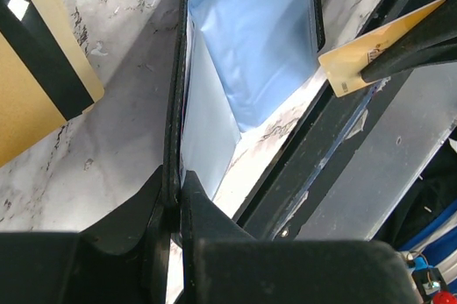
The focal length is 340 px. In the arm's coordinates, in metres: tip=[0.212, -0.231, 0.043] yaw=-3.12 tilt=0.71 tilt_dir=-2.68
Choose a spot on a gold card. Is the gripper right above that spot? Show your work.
Gold card: at (342, 63)
Spot straight below the gripper: (139, 147)
Offset right in the picture ≈ 0.111 m
Offset up in the picture ≈ 0.027 m
Picture right, in the arm's axes = (cos(yaw), sin(yaw)) = (cos(-3.12), sin(-3.12)) = (-1.000, -0.022)
Picture up, in the arm's axes = (-sin(yaw), cos(yaw)) = (0.022, -1.000)
Move = offset right × picture right + offset up × picture up = 0.111 × (-1.000, -0.022) + 0.027 × (0.022, -1.000) = (-0.110, -0.029) m
Target = tip + move = (0.212, -0.231) + (-0.110, -0.029) = (0.102, -0.260) m
Distance to move = √((-0.110)² + (-0.029)²) = 0.114 m
Lined up (within 0.02 m)? 0.114 ≥ 0.02, so no
